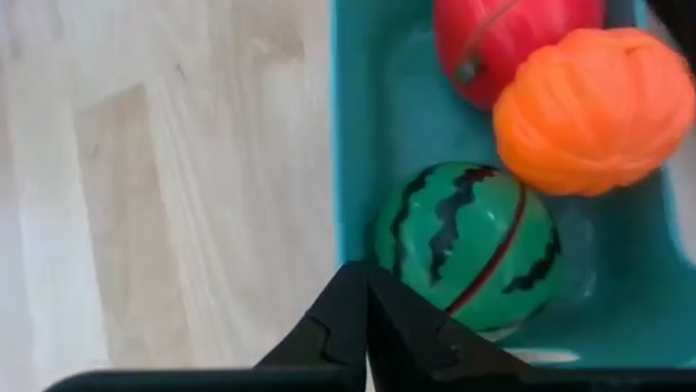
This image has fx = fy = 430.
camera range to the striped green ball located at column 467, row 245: 13 centimetres
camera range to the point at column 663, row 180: 13 centimetres
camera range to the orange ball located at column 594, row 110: 11 centimetres
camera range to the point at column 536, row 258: 13 centimetres
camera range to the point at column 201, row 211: 21 centimetres
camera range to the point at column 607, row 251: 16 centimetres
